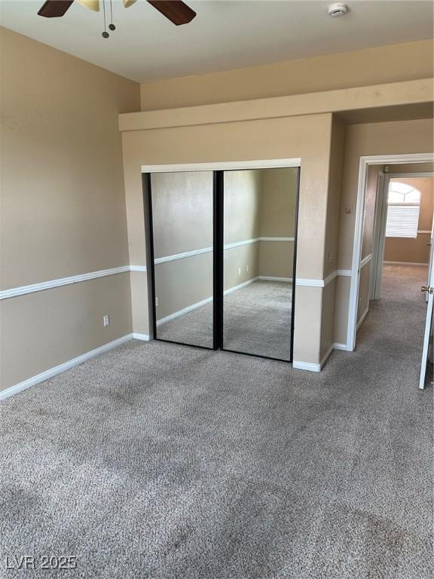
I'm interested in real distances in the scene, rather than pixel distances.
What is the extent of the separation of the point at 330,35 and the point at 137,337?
11.5 ft

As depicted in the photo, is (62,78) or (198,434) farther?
(62,78)

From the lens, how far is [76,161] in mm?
3537

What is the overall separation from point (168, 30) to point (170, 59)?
21.8 inches

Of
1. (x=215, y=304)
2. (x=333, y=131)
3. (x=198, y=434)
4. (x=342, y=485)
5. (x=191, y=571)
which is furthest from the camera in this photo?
(x=215, y=304)

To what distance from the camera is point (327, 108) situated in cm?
312

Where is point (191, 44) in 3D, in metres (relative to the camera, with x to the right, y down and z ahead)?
(-0.21, -2.03, 3.17)

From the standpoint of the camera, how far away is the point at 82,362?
3.84m

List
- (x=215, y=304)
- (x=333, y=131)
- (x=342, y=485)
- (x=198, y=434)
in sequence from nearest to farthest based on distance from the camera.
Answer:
1. (x=342, y=485)
2. (x=198, y=434)
3. (x=333, y=131)
4. (x=215, y=304)

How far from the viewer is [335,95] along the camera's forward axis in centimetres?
306

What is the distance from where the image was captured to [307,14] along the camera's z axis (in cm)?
268

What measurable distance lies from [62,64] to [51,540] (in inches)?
139

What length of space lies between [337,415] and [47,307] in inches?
103

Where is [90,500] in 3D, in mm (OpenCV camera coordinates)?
(-690, 1152, 2088)

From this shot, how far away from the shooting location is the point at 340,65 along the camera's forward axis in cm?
332

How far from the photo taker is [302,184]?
338cm

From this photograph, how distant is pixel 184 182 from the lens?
4.01 metres

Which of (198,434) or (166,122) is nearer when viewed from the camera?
(198,434)

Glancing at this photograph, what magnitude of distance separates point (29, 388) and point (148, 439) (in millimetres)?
1358

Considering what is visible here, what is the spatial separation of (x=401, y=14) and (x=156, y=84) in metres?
2.43

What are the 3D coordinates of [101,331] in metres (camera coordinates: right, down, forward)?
(-1.23, 0.44, 4.05)

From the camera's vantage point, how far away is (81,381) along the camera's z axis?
3.48 meters
